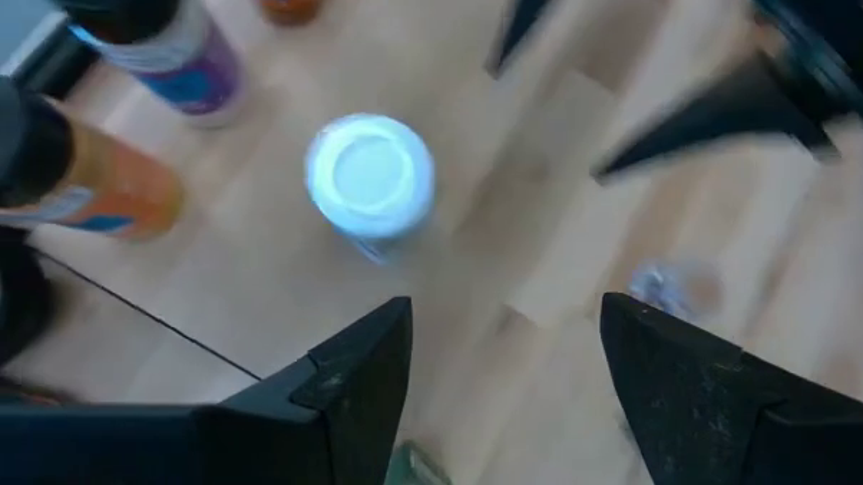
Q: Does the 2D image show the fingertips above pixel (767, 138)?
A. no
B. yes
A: A
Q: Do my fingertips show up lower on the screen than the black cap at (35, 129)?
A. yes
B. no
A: A
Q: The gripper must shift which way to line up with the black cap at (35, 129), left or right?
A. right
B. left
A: B
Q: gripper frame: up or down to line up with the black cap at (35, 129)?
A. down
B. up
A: B
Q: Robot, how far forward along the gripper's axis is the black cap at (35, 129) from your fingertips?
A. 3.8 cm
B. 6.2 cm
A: B
